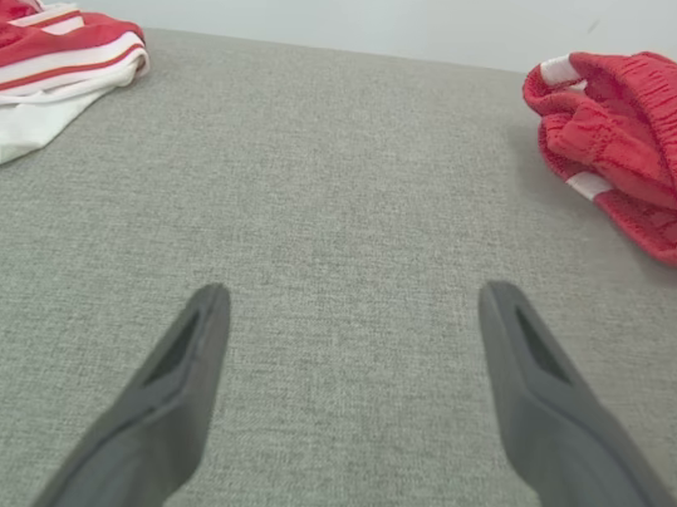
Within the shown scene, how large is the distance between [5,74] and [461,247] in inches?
9.17

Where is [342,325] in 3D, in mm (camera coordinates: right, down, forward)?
(2, 26, 215)

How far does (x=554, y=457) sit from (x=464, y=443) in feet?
0.379

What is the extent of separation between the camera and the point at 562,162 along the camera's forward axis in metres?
0.292

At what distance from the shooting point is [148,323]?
21.0cm

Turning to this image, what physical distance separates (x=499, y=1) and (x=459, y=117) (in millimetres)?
309

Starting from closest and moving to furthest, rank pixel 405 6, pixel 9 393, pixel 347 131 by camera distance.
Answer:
pixel 9 393, pixel 347 131, pixel 405 6

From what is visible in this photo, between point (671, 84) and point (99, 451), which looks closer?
point (99, 451)

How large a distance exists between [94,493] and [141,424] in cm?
1.2

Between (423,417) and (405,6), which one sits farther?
(405,6)

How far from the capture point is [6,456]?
0.172 metres

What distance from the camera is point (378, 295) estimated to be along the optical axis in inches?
8.93

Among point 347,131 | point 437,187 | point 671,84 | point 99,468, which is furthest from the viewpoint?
point 347,131

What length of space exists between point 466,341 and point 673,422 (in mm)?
73

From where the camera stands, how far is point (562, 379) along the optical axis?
85mm

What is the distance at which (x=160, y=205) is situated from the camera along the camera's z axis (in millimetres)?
257

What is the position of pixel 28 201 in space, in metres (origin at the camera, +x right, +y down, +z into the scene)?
(-0.127, -0.021, 0.254)

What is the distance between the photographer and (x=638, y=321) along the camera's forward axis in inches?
9.02

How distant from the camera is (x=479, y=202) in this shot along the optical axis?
0.277m

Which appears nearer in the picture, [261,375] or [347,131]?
[261,375]

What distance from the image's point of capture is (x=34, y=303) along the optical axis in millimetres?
213

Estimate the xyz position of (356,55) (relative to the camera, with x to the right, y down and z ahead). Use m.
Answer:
(0.013, -0.135, 0.428)

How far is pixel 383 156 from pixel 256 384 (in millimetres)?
148
